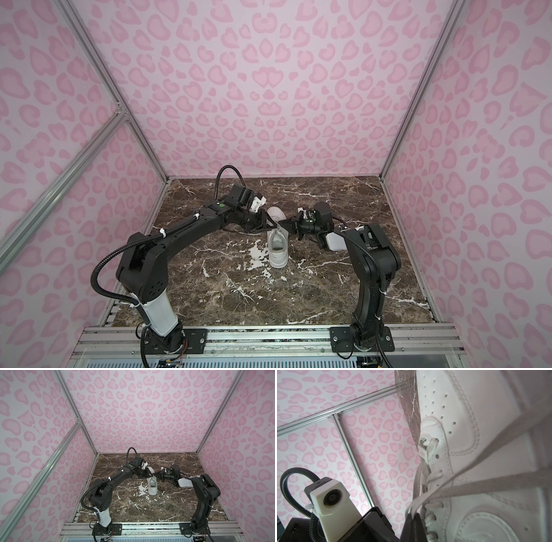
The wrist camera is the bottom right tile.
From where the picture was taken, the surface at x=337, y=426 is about 65 cm away.
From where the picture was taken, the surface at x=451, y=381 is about 8 cm away.
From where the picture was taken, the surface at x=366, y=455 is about 72 cm away.
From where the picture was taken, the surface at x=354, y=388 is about 56 cm away.
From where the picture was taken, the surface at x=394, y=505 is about 76 cm away.
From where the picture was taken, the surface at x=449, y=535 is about 9 cm away.
